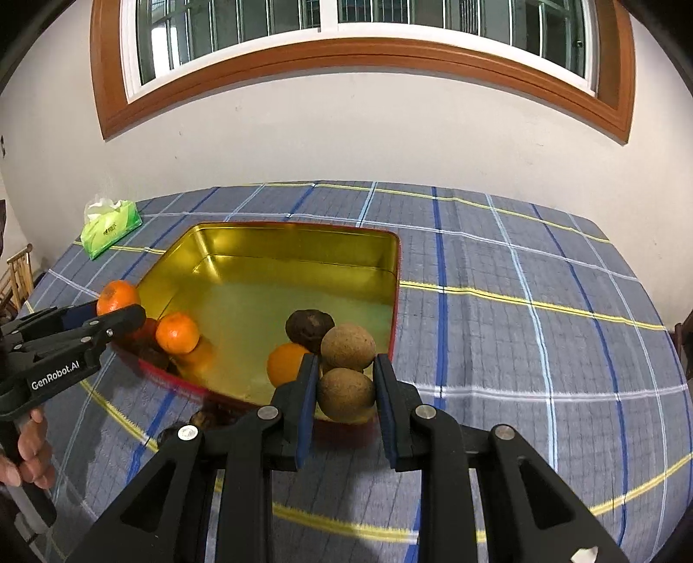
In this image, the depth of point [339, 348] is roughly 11.5 cm.
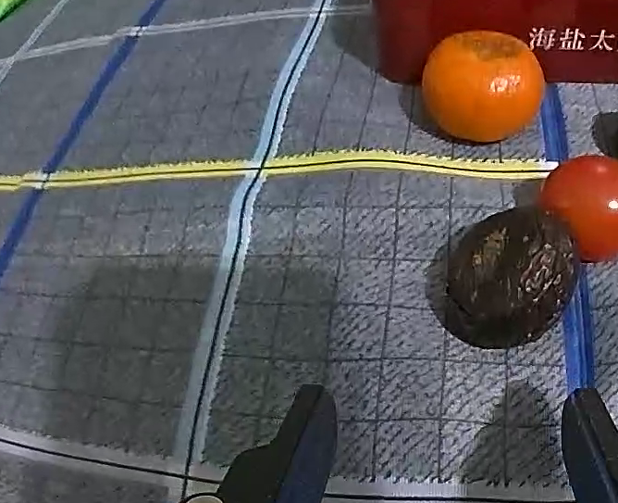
In this image, the depth of point [248, 15] is roughly 27.7 cm.
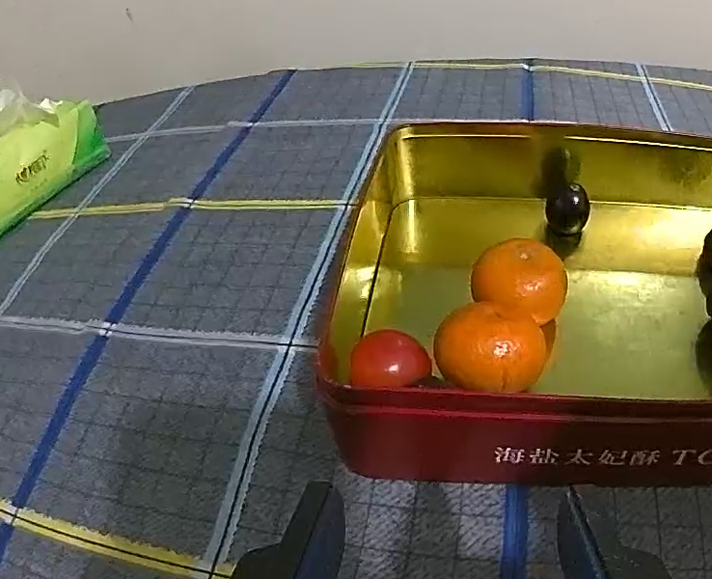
In this image, the depth of point [298, 238] is roughly 32.8 cm.
